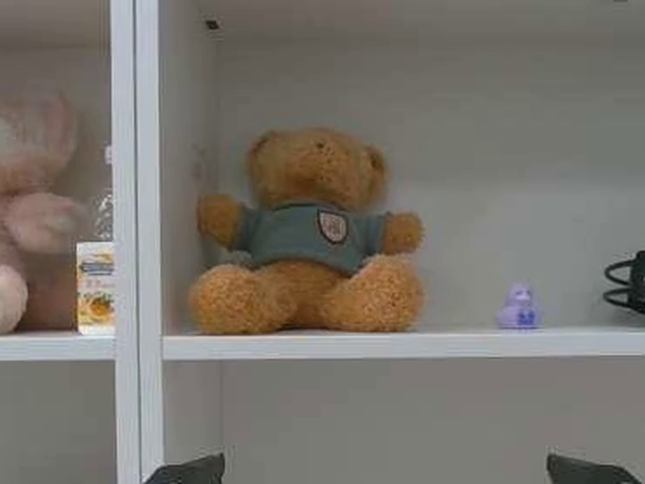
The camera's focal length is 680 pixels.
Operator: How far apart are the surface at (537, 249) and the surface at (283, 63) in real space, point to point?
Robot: approximately 36.0 centimetres
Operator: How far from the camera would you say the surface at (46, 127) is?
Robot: approximately 73.8 centimetres
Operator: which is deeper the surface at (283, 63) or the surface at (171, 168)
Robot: the surface at (283, 63)
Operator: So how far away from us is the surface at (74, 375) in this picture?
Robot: approximately 79.0 centimetres
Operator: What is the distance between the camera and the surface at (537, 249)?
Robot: approximately 77.6 centimetres
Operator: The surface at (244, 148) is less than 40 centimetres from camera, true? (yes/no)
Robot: no
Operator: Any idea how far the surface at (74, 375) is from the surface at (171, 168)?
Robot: approximately 32.9 centimetres
